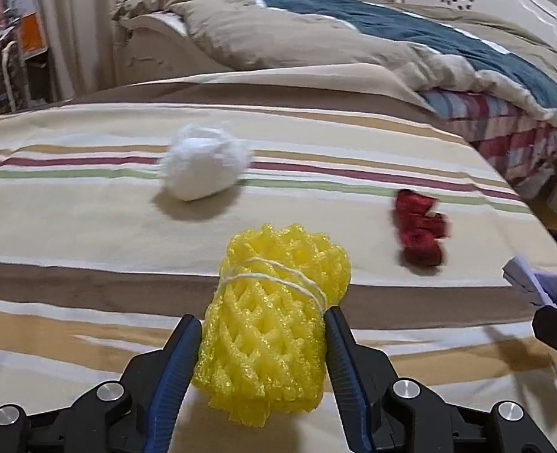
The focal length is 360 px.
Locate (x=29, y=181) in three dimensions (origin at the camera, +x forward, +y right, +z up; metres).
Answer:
(0.241, -0.200, 0.038)

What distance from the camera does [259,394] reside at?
90mm

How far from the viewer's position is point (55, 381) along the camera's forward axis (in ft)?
0.428

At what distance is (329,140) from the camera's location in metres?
0.330

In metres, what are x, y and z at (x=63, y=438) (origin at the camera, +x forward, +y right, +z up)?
(0.059, -0.046, -0.046)

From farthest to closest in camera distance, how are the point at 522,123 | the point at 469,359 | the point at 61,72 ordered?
the point at 61,72, the point at 522,123, the point at 469,359

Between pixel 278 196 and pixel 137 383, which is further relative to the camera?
pixel 278 196

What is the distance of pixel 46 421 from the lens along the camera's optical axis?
2.47 inches

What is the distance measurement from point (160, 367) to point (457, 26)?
2170mm

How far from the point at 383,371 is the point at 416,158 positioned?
282 millimetres

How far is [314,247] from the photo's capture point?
0.123 m

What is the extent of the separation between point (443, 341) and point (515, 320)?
0.203ft

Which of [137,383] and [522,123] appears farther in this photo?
[522,123]

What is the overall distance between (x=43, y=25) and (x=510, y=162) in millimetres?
1980

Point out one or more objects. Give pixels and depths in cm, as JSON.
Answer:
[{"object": "white crumpled plastic-bag ball", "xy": [202, 163], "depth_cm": 21.7}, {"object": "dark red fabric bow", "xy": [420, 231], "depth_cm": 21.9}]

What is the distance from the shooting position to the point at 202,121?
0.333 meters

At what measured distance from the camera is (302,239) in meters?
0.123

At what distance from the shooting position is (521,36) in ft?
4.675
